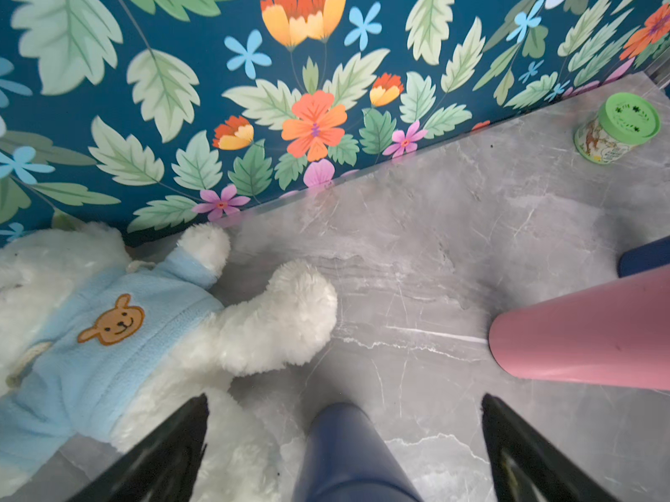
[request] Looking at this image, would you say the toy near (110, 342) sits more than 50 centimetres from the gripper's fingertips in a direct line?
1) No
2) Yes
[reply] 1
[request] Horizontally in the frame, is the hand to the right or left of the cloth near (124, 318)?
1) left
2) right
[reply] 2
